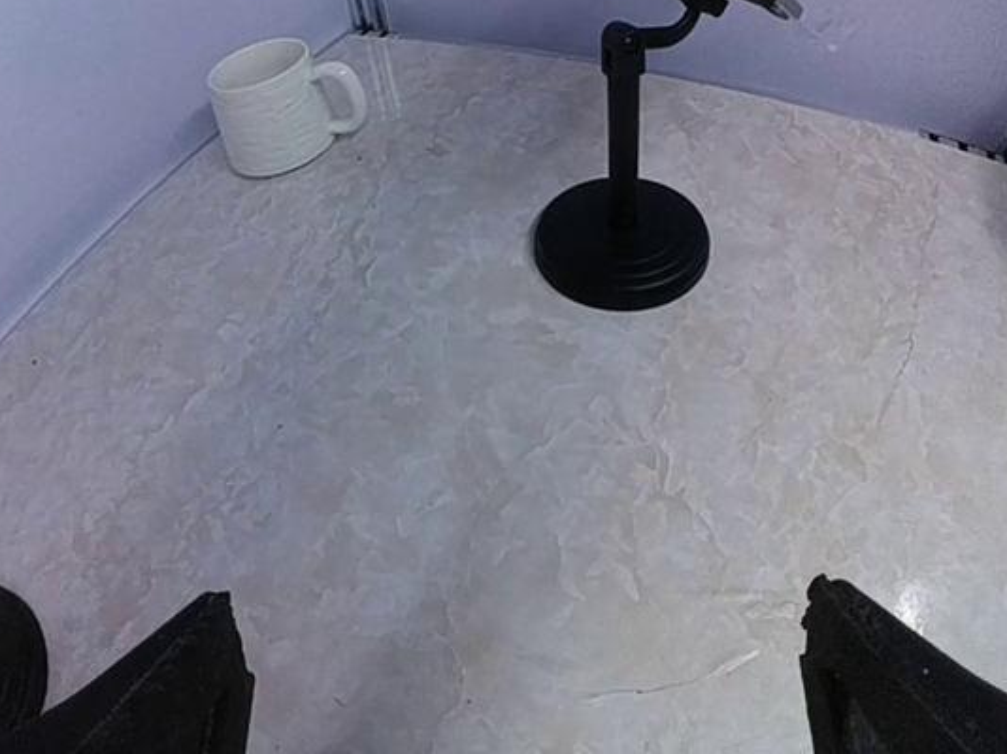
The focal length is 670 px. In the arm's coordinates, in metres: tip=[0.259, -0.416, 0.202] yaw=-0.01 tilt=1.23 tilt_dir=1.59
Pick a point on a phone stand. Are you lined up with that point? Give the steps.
Phone stand: pixel (619, 240)
Spot straight below the gripper: (563, 749)
Error right in the picture ≈ 0.051 m
Error up in the picture ≈ 0.283 m
Picture right, in the arm's axes = (cos(yaw), sin(yaw)) = (cos(-0.01), sin(-0.01)) = (1.000, -0.010)
Picture up, in the arm's axes = (-sin(yaw), cos(yaw)) = (0.010, 1.000)
Move = error right * picture right + error up * picture up = 0.051 * (1.000, -0.010) + 0.283 * (0.010, 1.000) = (0.054, 0.282) m
Goal = tip + move = (0.259, -0.416) + (0.054, 0.282) = (0.313, -0.134) m
Distance to move = sqrt(0.054^2 + 0.282^2) = 0.287 m
Lined up (within 0.02 m)? 0.287 >= 0.02, so no
